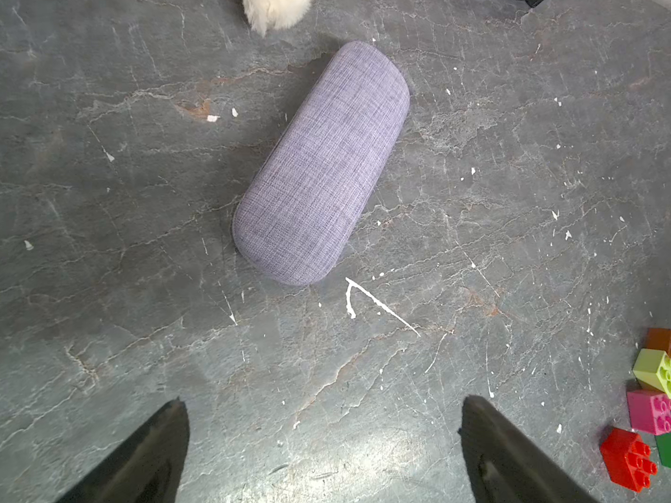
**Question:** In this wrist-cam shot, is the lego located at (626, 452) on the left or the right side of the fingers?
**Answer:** Right

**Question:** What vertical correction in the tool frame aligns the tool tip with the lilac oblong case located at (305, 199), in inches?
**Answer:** 1.2 inches up

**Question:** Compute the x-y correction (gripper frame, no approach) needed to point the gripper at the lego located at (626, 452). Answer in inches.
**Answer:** 10.3 inches right and 7.4 inches down

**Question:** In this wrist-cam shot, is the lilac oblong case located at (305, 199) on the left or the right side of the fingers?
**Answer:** Left

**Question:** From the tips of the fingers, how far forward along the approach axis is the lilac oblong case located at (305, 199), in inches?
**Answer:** 3.7 inches

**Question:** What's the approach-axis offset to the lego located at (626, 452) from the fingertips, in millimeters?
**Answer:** 104 millimeters

